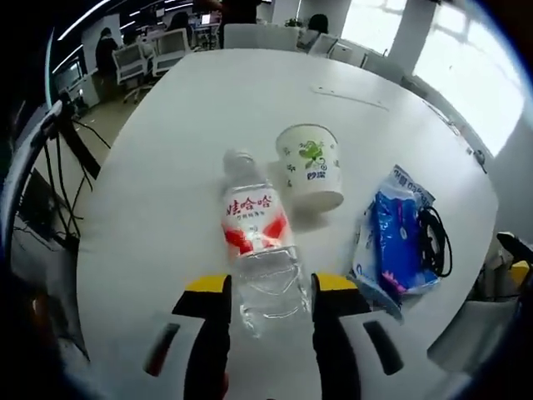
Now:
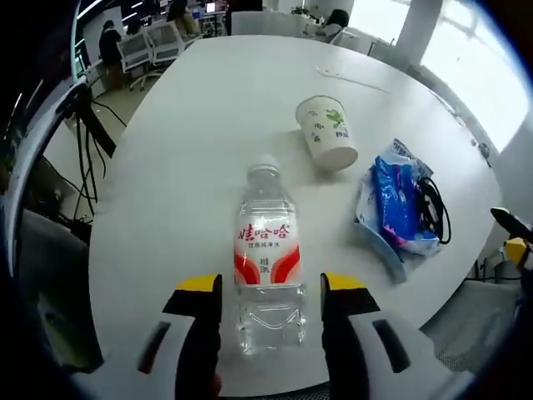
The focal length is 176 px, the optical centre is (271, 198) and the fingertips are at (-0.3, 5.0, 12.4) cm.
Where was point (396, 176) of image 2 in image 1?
[397, 211]
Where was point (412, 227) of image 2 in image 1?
[413, 266]
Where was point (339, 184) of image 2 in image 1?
[329, 228]
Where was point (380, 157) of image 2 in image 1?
[380, 193]
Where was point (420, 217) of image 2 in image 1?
[422, 256]
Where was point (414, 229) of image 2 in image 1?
[414, 268]
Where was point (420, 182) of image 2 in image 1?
[422, 214]
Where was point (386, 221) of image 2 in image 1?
[385, 266]
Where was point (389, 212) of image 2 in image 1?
[388, 254]
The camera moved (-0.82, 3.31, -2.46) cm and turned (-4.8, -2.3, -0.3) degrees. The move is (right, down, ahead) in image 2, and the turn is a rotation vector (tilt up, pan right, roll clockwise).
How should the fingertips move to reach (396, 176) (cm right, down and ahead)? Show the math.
Match in image 1: (397, 211)
Lens distortion: too large to triangulate
Depth by eye ~ 19.6 cm
Right of the camera ~ 17.0 cm
Down from the camera ~ -3.0 cm
Offset = (right, down, depth) - fingertips = (17.0, -3.0, 19.6) - (-0.3, 5.0, 12.4) = (17.3, -8.0, 7.2) cm
Between the fingers? no
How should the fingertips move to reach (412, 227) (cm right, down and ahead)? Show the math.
Match in image 1: (413, 266)
Lens distortion: too large to triangulate
Depth by eye ~ 16.5 cm
Right of the camera ~ 17.6 cm
Down from the camera ~ 3.6 cm
Offset = (right, down, depth) - fingertips = (17.6, 3.6, 16.5) - (-0.3, 5.0, 12.4) = (17.9, -1.4, 4.1) cm
Between the fingers? no
